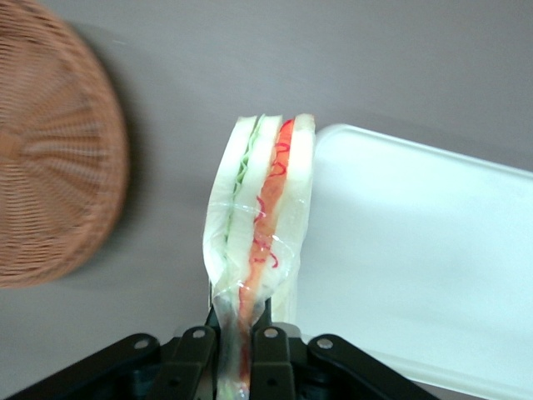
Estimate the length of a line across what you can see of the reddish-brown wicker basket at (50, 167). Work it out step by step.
Physical size ≈ 23.6 cm
Edge pixels: (64, 22), (64, 274)
Apparent size = 274 − 22 = 252 px
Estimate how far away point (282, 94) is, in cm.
33.2
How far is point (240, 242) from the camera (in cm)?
14.4
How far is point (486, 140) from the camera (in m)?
0.330
